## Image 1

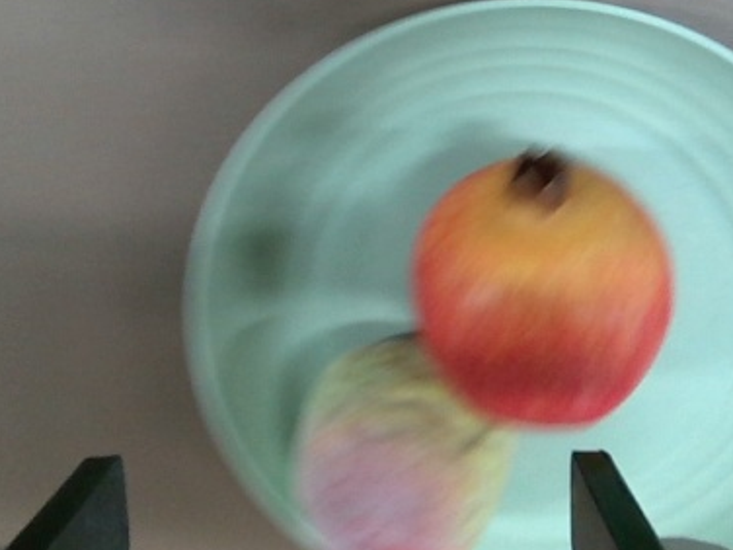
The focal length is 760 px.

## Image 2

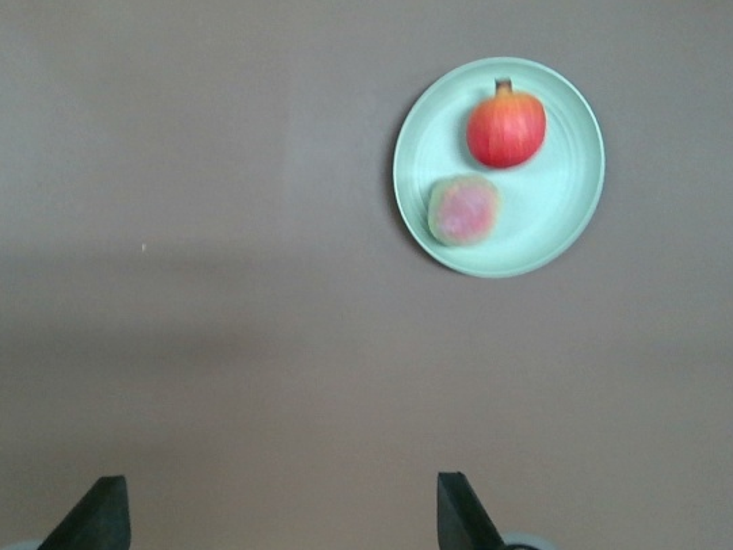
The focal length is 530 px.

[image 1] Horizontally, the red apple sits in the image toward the right.
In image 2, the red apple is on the right.
